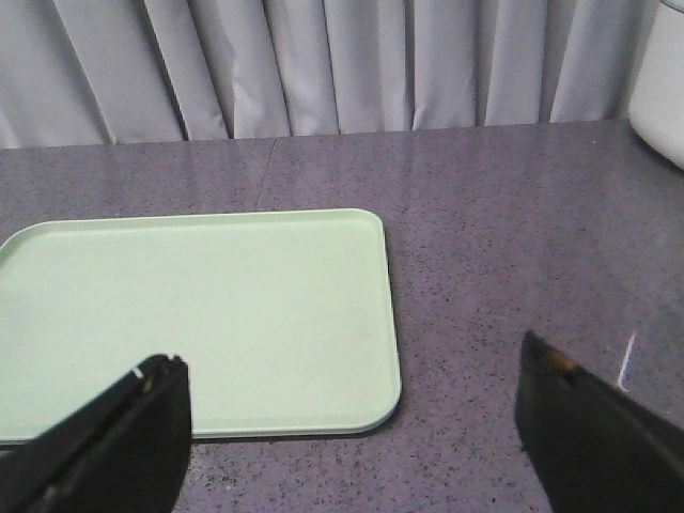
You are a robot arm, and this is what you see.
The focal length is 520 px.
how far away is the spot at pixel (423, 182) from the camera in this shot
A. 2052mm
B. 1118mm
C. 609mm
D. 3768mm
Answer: C
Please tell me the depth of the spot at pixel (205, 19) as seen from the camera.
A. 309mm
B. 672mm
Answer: B
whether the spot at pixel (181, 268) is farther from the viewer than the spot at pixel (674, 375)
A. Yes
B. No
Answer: A
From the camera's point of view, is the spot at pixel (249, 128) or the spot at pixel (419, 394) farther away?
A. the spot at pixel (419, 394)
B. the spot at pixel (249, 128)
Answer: B
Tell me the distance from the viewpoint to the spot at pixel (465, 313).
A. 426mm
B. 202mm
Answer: A
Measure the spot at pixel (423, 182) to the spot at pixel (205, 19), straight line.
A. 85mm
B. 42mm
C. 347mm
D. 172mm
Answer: C
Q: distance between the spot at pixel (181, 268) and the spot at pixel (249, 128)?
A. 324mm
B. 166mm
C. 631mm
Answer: A
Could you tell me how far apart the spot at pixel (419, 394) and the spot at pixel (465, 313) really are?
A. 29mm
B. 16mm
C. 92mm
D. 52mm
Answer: C
